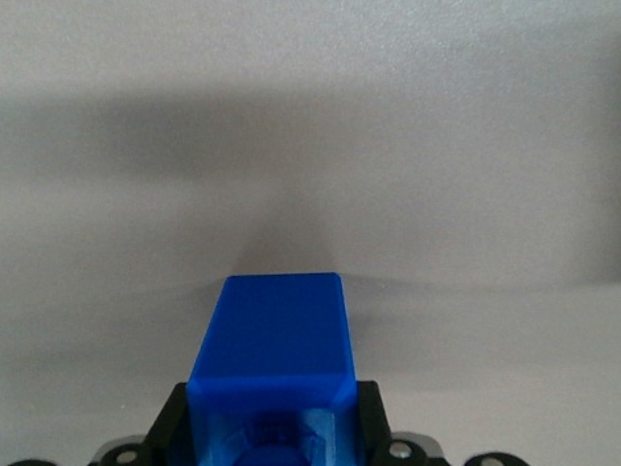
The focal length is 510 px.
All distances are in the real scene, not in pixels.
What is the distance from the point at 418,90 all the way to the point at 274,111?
0.05m

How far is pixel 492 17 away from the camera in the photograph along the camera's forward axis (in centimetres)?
17.1

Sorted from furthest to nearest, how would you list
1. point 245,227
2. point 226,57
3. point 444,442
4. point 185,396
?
point 444,442 → point 245,227 → point 226,57 → point 185,396

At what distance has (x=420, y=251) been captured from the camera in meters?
0.20

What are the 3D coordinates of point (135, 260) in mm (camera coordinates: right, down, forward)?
(-68, 11, 198)

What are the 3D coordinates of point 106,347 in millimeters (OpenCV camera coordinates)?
(-84, 47, 211)

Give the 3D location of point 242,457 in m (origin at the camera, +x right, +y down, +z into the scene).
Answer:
(-0.017, 0.056, 0.129)

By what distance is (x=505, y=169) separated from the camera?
188 mm

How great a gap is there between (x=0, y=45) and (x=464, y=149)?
16.7cm

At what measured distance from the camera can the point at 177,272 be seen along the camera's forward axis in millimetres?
200

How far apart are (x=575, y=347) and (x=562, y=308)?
0.068ft

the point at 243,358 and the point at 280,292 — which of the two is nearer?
the point at 243,358

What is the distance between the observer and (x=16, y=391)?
21.7 cm

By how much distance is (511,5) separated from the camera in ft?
0.56

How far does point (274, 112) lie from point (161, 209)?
0.183ft

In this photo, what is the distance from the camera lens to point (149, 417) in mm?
223

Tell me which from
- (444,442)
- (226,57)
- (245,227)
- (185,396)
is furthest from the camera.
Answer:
(444,442)

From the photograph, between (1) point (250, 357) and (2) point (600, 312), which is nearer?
(1) point (250, 357)

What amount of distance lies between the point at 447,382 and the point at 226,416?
0.12m

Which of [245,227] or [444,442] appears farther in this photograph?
[444,442]

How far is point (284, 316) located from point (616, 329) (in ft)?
0.47

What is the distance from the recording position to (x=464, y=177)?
0.19 metres

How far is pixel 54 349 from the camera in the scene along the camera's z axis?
21.1 centimetres
